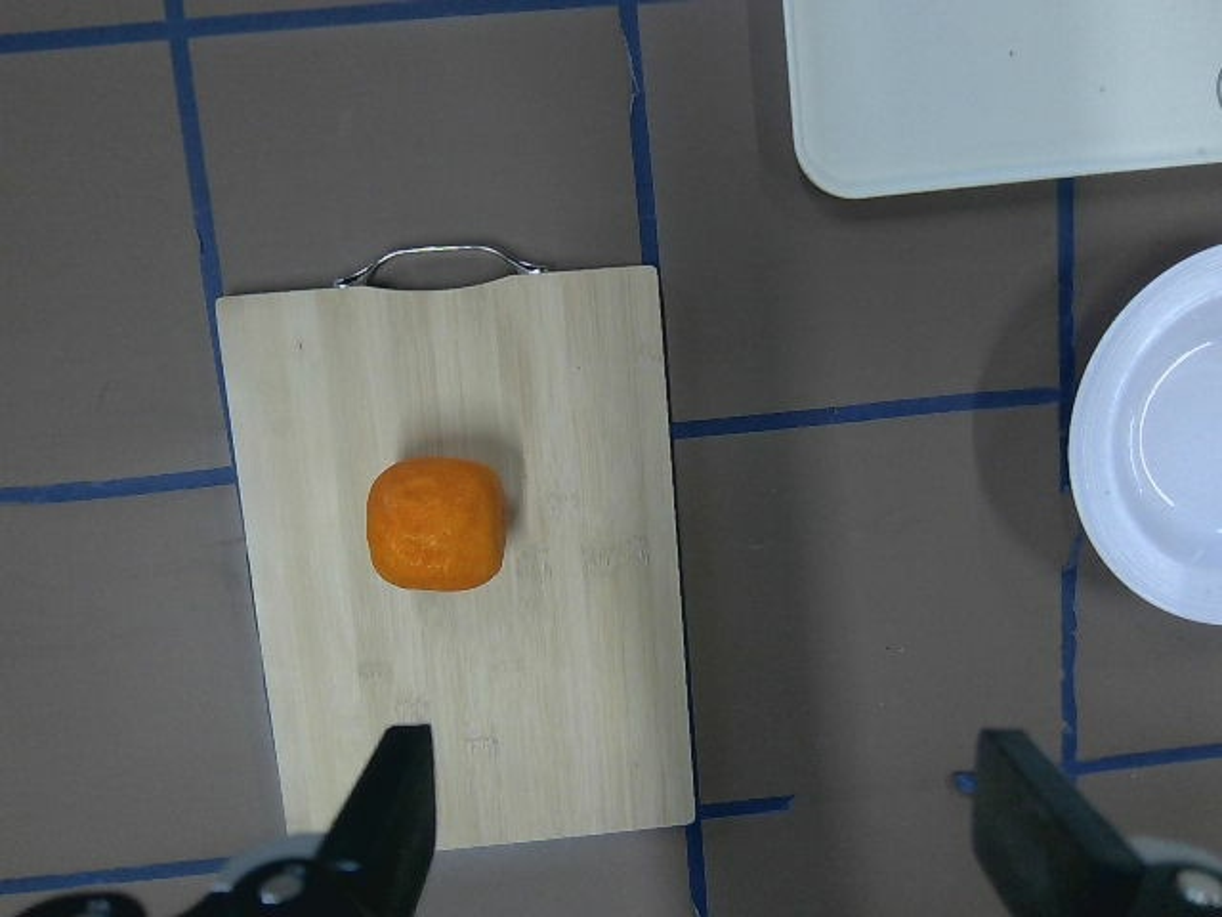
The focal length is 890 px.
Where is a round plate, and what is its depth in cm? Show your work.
Pixel: (1148, 409)
Edges: (1145, 287), (1145, 598)
Span in the image = 598 - 287 = 311 px
Actual span ≈ 17.5 cm
Distance from the camera = focal length × actual span / span in the image = 890 × 17.5 / 311 = 50.1 cm
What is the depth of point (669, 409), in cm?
50.8
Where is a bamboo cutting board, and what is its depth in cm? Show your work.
Pixel: (545, 673)
Edges: (437, 291), (478, 845)
Span in the image = √((478 - 437)² + (845 - 291)²) = 556 px
Actual span ≈ 32.2 cm
Distance from the camera = focal length × actual span / span in the image = 890 × 32.2 / 556 = 51.5 cm
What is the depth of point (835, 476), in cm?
51.8
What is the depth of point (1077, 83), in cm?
49.3
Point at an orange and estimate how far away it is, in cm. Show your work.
Pixel: (434, 511)
Edges: (367, 523), (505, 523)
Span in the image = 505 - 367 = 138 px
Actual span ≈ 6.7 cm
Distance from the camera = focal length × actual span / span in the image = 890 × 6.7 / 138 = 43.2 cm
